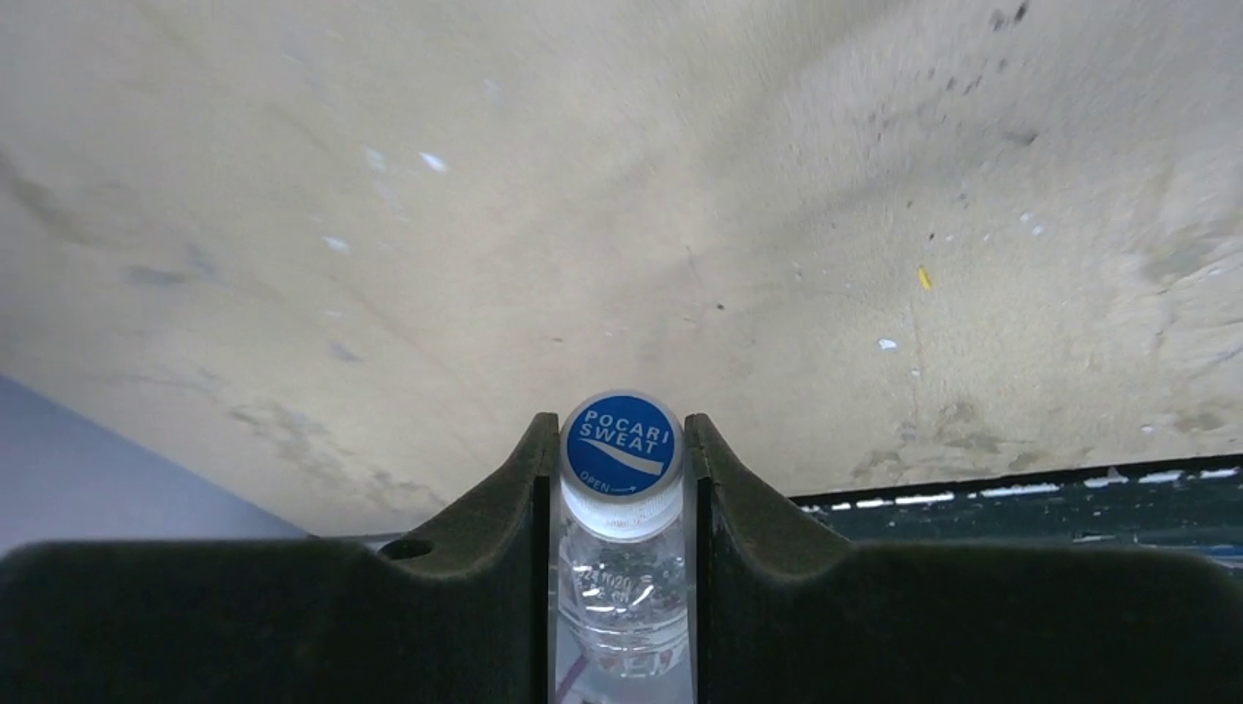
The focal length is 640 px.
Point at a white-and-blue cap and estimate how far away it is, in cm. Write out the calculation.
Location: (619, 431)
Opposite edges: (621, 390), (621, 540)
Apparent size = 540 - 390 = 150 px
Physical size: about 3.5 cm
Distance from the camera = focal length * physical size / apparent size = 640 * 3.5 / 150 = 14.9 cm
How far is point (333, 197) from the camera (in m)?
0.23
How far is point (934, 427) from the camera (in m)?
0.25
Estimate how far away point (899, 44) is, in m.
0.14
